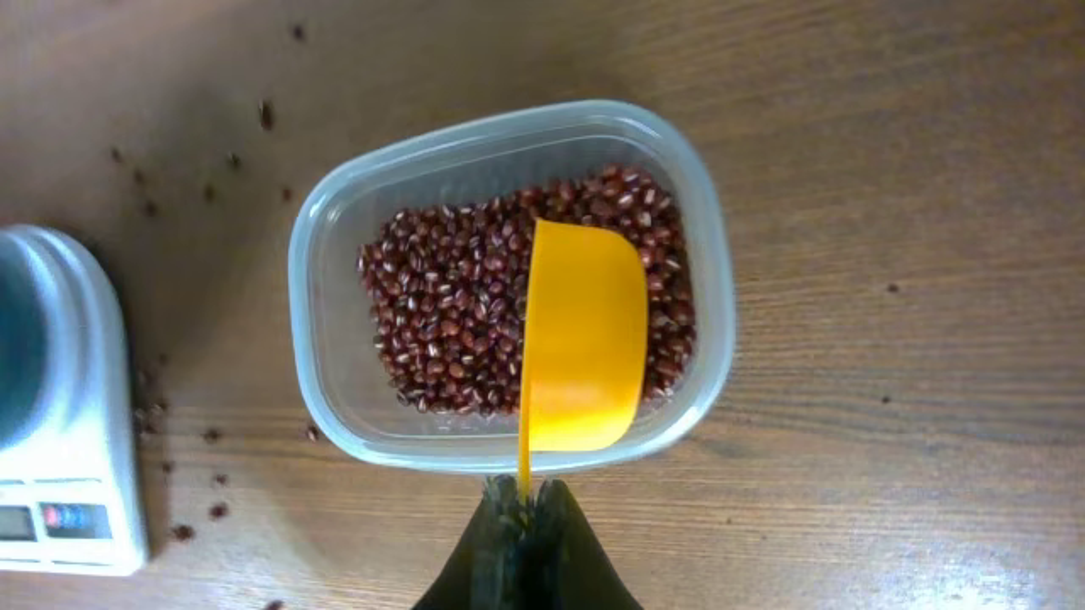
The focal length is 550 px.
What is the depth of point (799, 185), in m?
0.22
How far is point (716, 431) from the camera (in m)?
0.23
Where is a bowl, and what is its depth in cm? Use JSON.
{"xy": [502, 153], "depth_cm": 19.8}
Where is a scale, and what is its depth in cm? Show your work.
Pixel: (70, 490)
Endpoints: (73, 239), (73, 571)
Span in pixels = 571 - 239 = 332 px
Actual span ≈ 21.0 cm
Depth = focal length × actual span / span in pixels = 550 × 21.0 / 332 = 34.8 cm
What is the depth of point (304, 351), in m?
0.21
